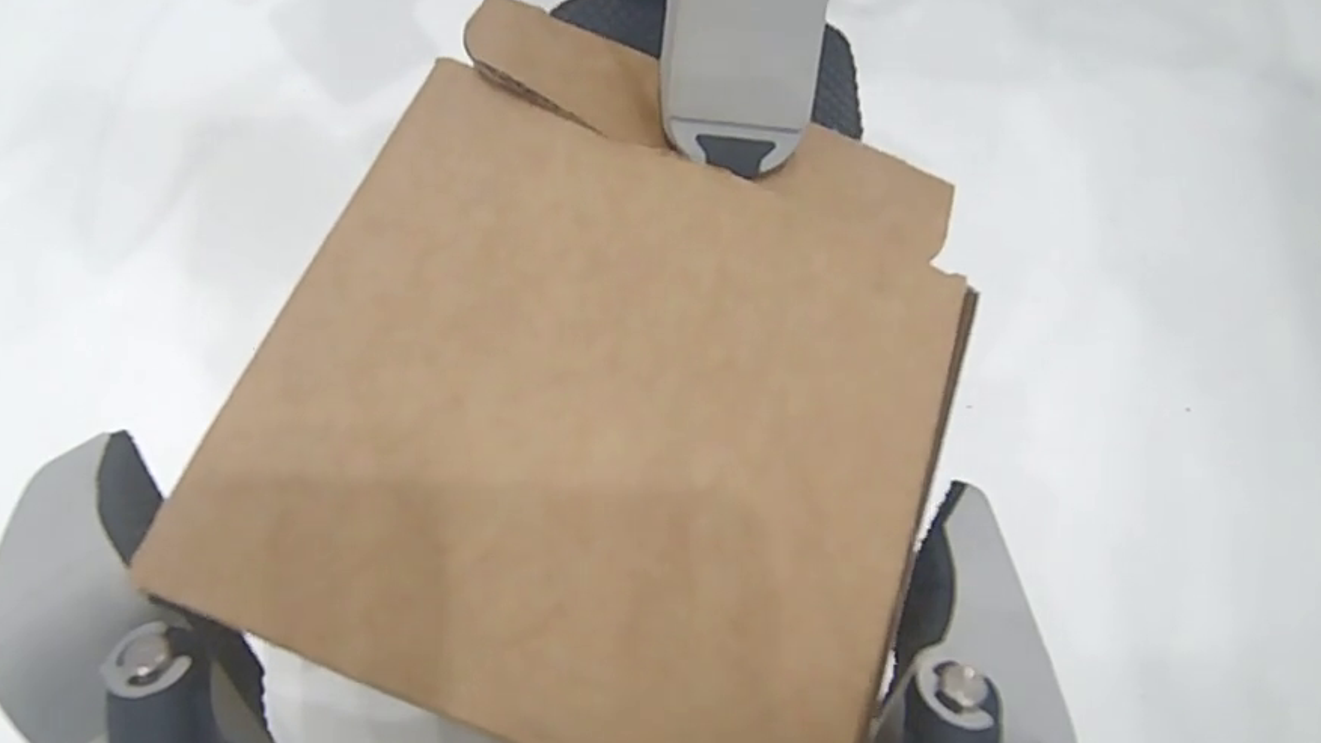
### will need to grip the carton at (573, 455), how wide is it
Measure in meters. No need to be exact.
0.09 m

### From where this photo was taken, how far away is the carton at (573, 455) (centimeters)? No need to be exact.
9 cm

